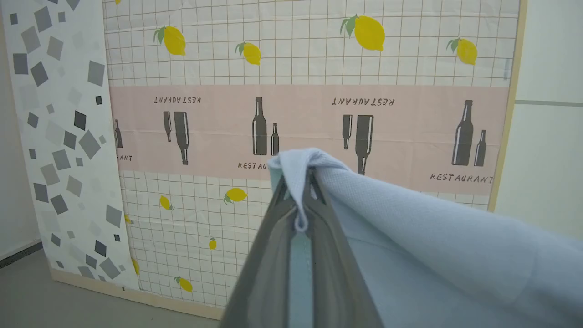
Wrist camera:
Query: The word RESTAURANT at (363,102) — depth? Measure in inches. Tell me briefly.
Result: The z-distance from the camera to the word RESTAURANT at (363,102) is 25.3 in.
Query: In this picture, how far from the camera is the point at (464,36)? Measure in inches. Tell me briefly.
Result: The distance from the camera to the point at (464,36) is 22.5 in.
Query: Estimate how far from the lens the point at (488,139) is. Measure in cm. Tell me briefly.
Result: Relative to the camera, the point at (488,139) sits at a depth of 60.6 cm.
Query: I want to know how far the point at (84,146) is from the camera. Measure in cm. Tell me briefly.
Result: In camera coordinates, the point at (84,146) has a depth of 83.4 cm.
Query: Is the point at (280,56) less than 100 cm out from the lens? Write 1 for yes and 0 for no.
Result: 1
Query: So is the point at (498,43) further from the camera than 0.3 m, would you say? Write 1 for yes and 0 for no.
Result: 1
